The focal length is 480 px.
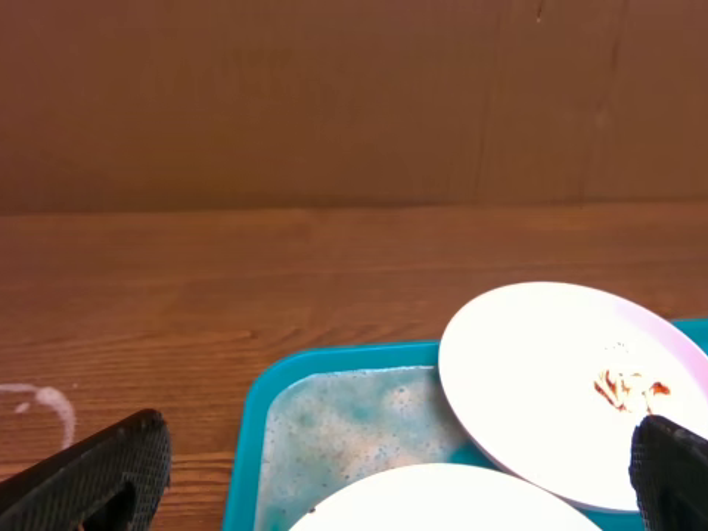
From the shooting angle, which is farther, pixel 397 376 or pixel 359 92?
pixel 359 92

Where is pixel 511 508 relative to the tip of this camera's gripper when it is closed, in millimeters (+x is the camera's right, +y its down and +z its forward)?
(61, 74, 111)

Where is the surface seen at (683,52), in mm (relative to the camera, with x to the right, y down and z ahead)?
(384, -249, 518)

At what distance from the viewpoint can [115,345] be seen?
401 millimetres

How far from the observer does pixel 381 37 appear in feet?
1.715

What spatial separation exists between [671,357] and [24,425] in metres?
0.439

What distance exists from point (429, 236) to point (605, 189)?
268 mm

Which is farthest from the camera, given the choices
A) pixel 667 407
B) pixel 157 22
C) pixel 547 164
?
pixel 547 164

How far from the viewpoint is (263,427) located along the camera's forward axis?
0.998 feet

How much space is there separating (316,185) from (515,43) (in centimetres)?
28.9

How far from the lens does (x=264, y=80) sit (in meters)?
0.554

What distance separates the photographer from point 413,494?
0.211 meters

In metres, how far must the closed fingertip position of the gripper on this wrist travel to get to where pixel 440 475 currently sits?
0.140

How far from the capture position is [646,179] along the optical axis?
1.979 feet

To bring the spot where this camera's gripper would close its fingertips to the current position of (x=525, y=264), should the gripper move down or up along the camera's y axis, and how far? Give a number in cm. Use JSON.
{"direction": "up", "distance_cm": 3.5}

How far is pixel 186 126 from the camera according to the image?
588 millimetres

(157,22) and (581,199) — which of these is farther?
(581,199)

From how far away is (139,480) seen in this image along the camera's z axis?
8.9cm

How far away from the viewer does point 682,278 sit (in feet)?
1.478

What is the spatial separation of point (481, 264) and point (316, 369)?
0.747 ft

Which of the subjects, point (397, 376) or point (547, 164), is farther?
point (547, 164)

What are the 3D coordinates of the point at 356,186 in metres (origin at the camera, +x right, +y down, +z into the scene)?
(0.004, -0.102, 0.621)

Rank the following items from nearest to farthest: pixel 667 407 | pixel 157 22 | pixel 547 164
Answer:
pixel 667 407, pixel 157 22, pixel 547 164

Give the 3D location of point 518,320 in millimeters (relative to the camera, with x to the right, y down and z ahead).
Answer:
(126, 42, 357)

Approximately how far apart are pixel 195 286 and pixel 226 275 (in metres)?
0.032

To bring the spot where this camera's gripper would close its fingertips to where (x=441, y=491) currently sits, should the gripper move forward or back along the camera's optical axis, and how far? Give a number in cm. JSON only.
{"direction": "forward", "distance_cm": 11.6}

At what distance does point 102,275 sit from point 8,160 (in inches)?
9.78
